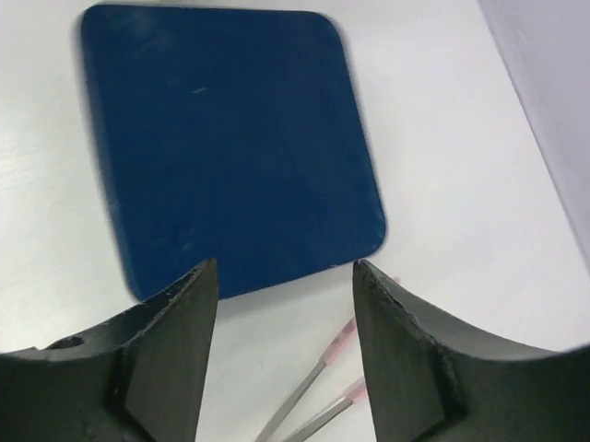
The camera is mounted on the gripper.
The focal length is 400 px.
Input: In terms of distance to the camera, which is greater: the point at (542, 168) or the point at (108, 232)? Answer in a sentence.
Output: The more distant is the point at (542, 168).
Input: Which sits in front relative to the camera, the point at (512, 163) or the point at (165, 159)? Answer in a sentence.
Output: That would be the point at (165, 159).
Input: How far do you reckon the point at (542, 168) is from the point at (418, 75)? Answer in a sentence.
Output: It's about 21.4 cm.
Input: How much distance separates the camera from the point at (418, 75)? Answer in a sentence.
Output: That's 43.5 cm.
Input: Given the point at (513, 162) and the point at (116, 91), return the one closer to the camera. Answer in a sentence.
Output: The point at (116, 91) is closer.
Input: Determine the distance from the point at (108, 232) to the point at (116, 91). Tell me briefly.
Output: Just about 9.8 cm.
